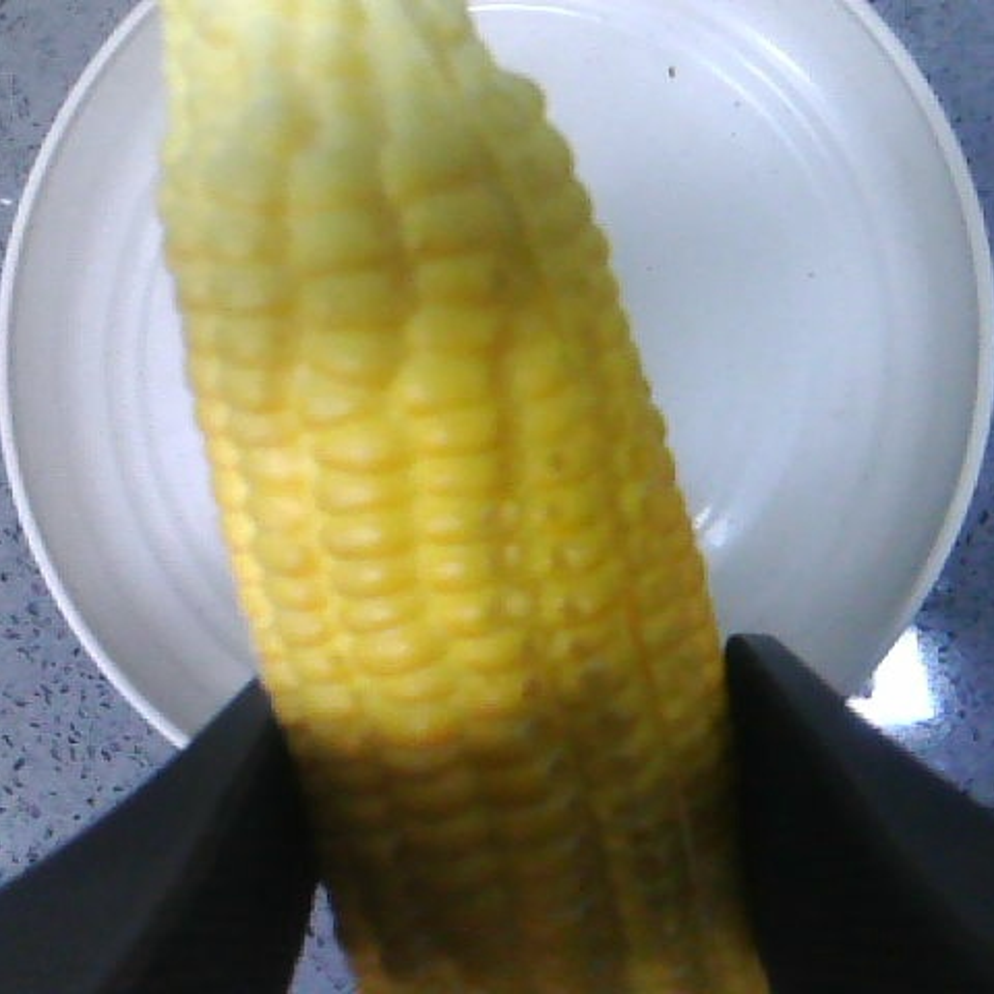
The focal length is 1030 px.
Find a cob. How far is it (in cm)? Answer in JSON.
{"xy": [466, 560], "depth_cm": 8.6}
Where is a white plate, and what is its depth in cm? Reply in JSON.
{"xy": [775, 166], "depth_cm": 21.3}
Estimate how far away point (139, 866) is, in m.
0.074
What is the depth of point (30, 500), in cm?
21.4
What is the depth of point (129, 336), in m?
0.230
